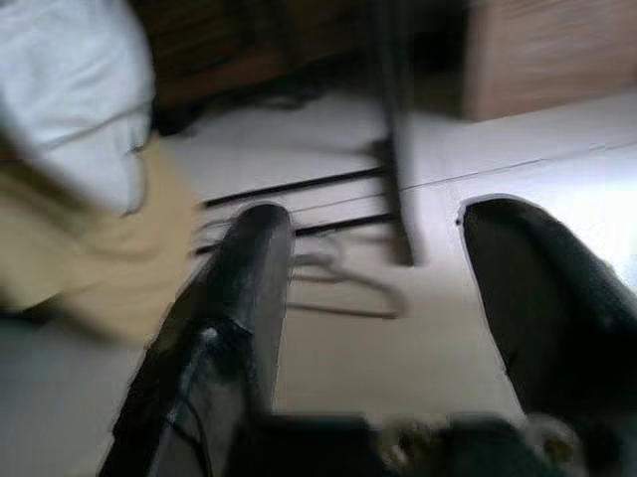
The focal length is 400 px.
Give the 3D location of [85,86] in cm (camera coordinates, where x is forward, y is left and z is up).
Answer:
(48.0, 28.1, 17.8)

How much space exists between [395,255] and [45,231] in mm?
614

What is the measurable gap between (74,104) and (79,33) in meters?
0.088

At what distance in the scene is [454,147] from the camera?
3.199ft

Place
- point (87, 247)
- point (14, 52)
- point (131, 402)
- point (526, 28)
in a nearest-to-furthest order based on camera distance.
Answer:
1. point (131, 402)
2. point (14, 52)
3. point (87, 247)
4. point (526, 28)

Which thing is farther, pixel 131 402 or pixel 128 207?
pixel 128 207

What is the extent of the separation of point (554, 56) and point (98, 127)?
3.055ft

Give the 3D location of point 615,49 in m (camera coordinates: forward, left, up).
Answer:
(0.882, -0.664, 0.411)

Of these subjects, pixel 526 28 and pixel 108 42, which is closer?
pixel 108 42

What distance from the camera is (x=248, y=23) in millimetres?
921

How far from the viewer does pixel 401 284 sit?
803 mm

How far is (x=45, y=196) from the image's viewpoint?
512 mm

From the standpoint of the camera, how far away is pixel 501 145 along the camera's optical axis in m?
0.944

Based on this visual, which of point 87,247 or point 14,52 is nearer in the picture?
point 14,52

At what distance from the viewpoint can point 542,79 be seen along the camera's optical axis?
0.926 metres

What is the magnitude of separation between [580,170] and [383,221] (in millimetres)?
437

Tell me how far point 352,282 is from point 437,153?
0.401m

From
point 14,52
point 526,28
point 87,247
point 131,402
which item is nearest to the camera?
point 131,402

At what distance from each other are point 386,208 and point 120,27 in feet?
1.990

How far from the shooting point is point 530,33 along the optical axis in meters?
0.841

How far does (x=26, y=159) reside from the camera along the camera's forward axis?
1.445 ft

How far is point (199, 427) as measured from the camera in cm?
6.6

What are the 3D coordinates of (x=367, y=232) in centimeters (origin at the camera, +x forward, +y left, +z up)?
(89.1, -11.3, 0.4)
